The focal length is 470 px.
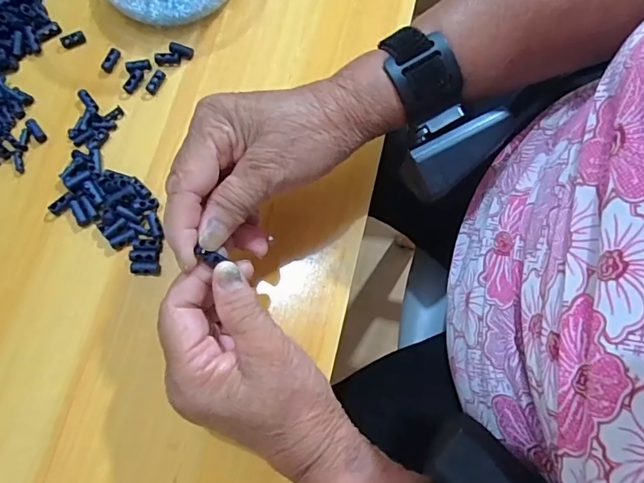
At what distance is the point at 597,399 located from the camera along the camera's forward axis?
0.570ft

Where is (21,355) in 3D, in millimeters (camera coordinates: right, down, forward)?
(-199, 75, 313)

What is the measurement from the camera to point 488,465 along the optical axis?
221 millimetres

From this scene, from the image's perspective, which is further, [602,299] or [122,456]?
[122,456]

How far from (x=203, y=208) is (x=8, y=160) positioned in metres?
0.20

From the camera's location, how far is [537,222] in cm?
24.5

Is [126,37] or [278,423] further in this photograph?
[126,37]

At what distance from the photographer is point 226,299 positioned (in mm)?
254

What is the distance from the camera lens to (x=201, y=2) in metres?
0.37

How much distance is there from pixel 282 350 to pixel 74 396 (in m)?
0.16

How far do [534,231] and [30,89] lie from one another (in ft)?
1.24

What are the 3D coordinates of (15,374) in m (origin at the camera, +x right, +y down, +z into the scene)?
(-0.201, 0.087, 0.310)

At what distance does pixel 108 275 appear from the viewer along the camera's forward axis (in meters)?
0.33

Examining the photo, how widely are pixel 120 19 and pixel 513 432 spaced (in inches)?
16.06

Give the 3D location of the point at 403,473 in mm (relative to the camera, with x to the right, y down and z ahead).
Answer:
(43, 123, 250)

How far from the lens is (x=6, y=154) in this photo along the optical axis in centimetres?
34.9

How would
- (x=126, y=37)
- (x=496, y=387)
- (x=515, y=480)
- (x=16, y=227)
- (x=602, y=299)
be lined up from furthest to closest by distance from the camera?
(x=126, y=37) → (x=16, y=227) → (x=496, y=387) → (x=515, y=480) → (x=602, y=299)

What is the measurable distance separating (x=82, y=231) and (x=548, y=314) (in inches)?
11.83

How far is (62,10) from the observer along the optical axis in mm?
390

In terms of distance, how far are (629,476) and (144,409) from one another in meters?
0.26

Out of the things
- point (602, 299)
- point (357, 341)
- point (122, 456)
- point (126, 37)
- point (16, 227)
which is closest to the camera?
point (602, 299)

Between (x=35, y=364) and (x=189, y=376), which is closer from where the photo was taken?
(x=189, y=376)

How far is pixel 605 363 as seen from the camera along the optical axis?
0.572 ft
